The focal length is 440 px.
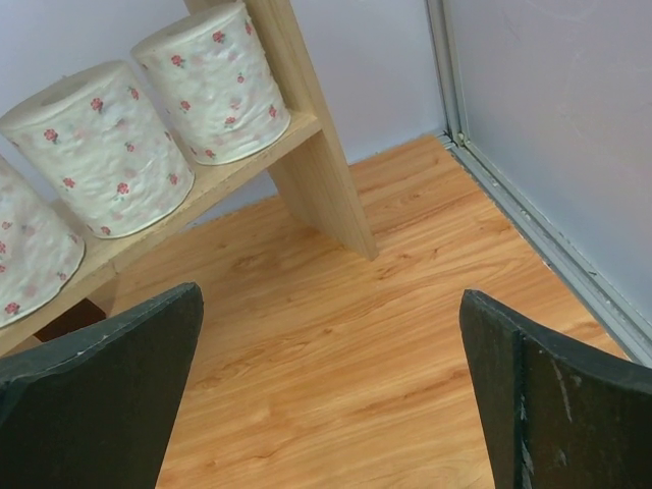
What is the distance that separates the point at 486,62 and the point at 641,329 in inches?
15.21

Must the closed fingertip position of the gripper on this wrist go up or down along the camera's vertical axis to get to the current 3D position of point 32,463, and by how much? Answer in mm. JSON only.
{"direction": "down", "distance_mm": 19}

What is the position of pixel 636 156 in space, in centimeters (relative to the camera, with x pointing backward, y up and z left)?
(-37.2, 7.8, -27.6)

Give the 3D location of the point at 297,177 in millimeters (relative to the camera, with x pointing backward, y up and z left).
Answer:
(-589, 89, 37)

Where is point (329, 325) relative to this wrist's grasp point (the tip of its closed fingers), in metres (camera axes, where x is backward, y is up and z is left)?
(-0.375, -0.080, -0.004)

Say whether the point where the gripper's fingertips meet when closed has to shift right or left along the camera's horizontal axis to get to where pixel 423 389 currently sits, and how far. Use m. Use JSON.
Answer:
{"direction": "right", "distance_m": 0.095}

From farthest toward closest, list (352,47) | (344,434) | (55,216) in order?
(352,47), (344,434), (55,216)

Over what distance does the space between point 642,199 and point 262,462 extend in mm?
437

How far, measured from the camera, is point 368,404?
17.16 inches

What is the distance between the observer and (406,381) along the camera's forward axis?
1.444 feet

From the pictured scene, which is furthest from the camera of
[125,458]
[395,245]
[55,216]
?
[395,245]

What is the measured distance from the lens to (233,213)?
0.781 m

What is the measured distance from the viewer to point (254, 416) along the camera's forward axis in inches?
18.48

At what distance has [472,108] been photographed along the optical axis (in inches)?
27.46

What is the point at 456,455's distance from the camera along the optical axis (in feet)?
1.227

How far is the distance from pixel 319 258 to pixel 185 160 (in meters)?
0.256

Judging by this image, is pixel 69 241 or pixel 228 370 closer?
pixel 69 241

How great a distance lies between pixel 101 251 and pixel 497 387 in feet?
1.191

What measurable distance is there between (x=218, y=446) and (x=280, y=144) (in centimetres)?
31.6

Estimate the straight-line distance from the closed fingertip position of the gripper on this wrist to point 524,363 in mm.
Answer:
71

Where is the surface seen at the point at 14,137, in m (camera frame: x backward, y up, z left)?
(-0.333, 0.080, 0.231)

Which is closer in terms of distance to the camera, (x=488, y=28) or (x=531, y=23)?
(x=531, y=23)

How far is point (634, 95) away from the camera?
0.347 m

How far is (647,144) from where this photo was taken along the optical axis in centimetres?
35.4

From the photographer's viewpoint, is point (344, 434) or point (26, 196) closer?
point (26, 196)

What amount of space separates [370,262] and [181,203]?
26.7 cm

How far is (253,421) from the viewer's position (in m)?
0.466
